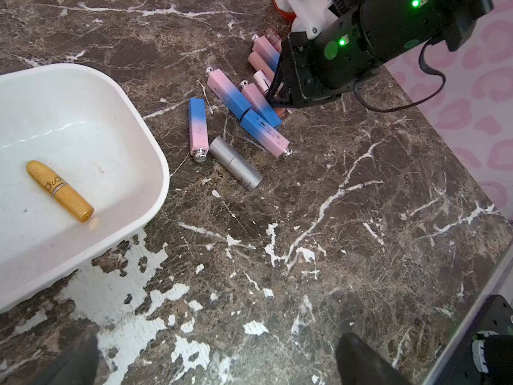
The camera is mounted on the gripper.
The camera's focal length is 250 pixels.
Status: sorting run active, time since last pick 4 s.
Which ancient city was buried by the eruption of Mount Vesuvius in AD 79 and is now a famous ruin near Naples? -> Pompeii
Is the silver tube at 235,162 leftward or rightward of the gripper? Reply in plain English. -> For the silver tube at 235,162, it's right.
How far in front of the tool tip does the silver tube at 235,162 sit along the gripper's pointing direction, ignoring sideways offset? Reply in plain English. -> Around 9.1 inches forward.
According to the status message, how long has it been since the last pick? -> 4 seconds
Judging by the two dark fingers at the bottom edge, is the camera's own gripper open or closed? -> Open, fingers wide apart
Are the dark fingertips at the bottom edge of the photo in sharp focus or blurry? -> They are blurry and out of focus.
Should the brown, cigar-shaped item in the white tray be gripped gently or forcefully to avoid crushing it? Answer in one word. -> Gently
